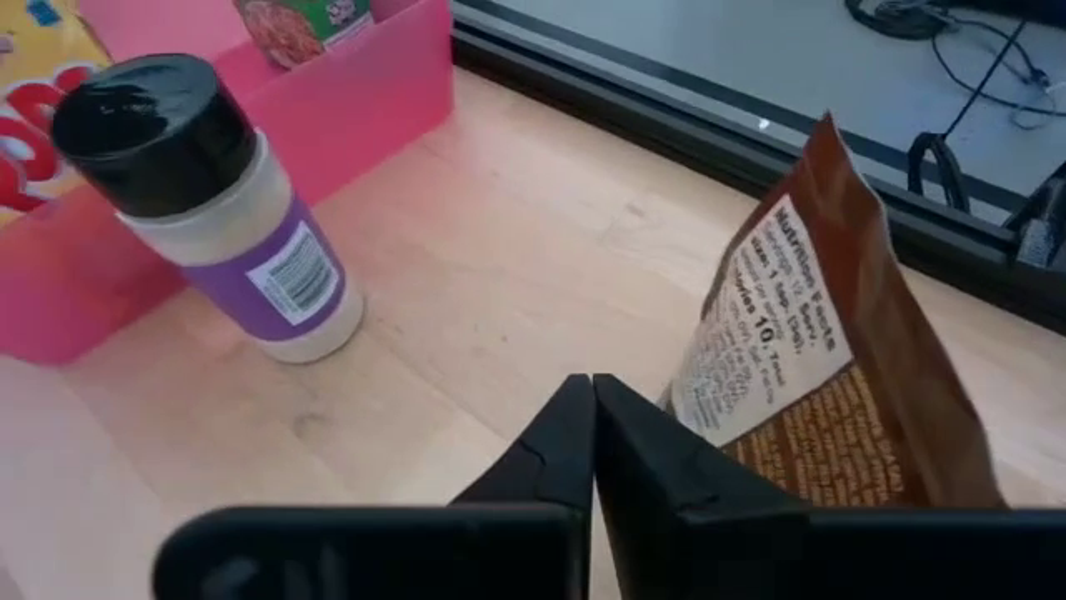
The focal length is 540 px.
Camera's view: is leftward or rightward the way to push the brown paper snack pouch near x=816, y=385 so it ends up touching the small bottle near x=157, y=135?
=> Leftward
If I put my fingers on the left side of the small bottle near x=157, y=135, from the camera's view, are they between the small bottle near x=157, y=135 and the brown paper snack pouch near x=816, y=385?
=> No
